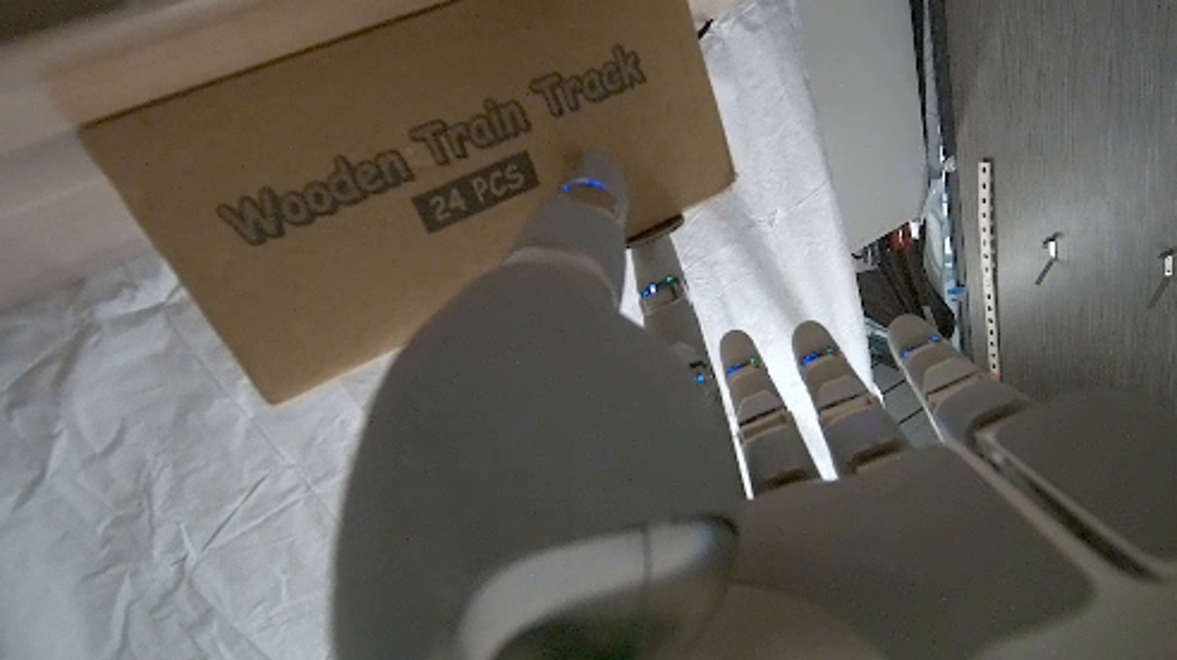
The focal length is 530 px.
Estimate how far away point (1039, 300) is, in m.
1.700
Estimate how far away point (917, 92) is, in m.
1.693
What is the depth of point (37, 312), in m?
0.626
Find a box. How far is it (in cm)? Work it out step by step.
Location: (333, 180)
Edge pixels: (173, 266), (710, 83)
Apparent size = √((710 − 173)² + (266 − 83)²) = 567 px
Actual size ≈ 14.0 cm
Depth = focal length × actual size / apparent size = 530 × 14.0 / 567 = 13.1 cm
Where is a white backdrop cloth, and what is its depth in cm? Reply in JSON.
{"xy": [116, 496], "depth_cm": 70.7}
